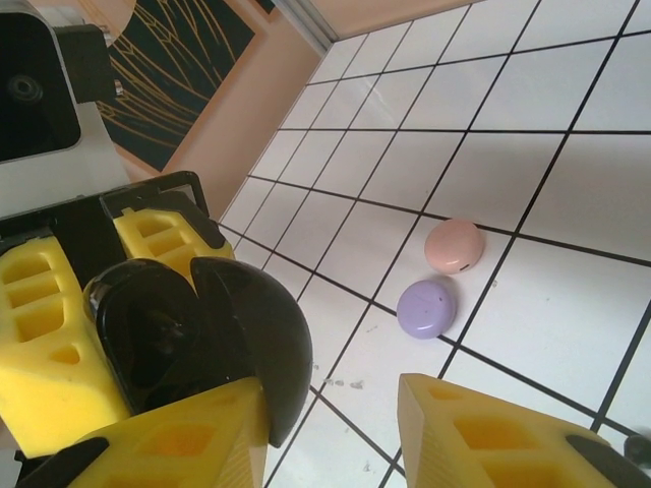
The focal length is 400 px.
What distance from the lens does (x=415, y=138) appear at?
1.503 feet

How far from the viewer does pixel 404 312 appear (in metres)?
0.33

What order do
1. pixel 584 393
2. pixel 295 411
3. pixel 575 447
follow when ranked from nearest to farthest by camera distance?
pixel 575 447 < pixel 295 411 < pixel 584 393

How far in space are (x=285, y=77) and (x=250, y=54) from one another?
0.08m

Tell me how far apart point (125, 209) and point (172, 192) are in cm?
2.0

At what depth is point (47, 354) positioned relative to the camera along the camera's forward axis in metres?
0.09

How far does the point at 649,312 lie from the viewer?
23.8 centimetres

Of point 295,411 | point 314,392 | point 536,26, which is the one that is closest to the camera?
point 295,411

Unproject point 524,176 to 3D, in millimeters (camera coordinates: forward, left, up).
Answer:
(340, -169, 61)

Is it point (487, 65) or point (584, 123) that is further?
point (487, 65)

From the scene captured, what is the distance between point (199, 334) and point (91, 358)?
0.98 inches

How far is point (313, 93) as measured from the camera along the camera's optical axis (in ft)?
2.29

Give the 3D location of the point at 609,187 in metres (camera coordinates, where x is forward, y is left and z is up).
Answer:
(0.288, -0.206, 0.044)

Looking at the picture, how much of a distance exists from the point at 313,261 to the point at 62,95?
36.2cm

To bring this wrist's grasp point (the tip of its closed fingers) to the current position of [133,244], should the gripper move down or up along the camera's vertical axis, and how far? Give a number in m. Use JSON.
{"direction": "up", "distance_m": 0.036}

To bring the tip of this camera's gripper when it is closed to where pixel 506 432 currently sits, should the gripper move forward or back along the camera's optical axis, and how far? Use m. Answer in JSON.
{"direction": "back", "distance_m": 0.024}

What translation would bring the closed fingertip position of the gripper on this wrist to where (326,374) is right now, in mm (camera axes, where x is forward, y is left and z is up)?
(288, 1, -86)

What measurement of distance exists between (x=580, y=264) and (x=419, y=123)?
0.26 meters

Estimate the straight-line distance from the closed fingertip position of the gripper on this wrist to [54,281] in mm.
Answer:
81

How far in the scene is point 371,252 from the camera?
0.42m

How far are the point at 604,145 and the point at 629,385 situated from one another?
0.18 meters

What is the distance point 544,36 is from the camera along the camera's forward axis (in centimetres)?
40.1

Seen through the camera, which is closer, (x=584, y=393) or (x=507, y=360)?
(x=584, y=393)

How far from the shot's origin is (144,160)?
0.68 meters

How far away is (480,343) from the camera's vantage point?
0.30 metres

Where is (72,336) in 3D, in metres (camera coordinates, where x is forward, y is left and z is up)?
(0.093, 0.059, -0.020)

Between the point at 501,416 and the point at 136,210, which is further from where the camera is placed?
the point at 136,210
